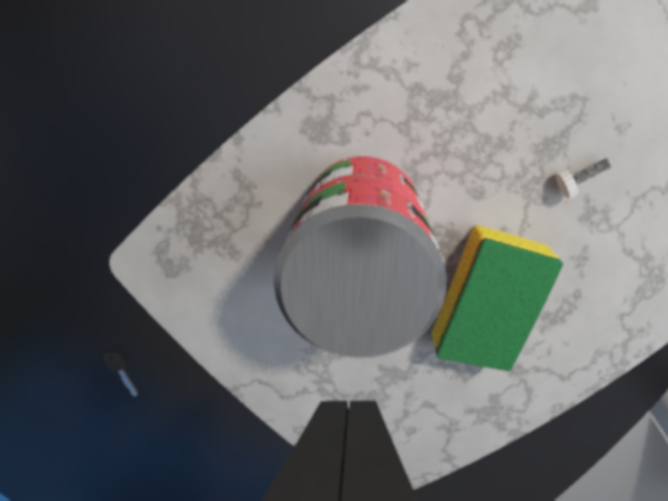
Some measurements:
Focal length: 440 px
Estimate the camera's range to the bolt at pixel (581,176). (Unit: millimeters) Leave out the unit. 249
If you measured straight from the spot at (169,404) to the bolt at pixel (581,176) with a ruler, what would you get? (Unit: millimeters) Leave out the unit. 380
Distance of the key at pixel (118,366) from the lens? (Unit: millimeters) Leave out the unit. 351
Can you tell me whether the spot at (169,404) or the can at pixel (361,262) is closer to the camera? can at pixel (361,262)
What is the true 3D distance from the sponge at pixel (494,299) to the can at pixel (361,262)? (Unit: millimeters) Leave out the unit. 132
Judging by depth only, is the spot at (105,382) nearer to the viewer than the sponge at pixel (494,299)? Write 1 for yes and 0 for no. 0
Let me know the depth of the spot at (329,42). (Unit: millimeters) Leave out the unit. 244
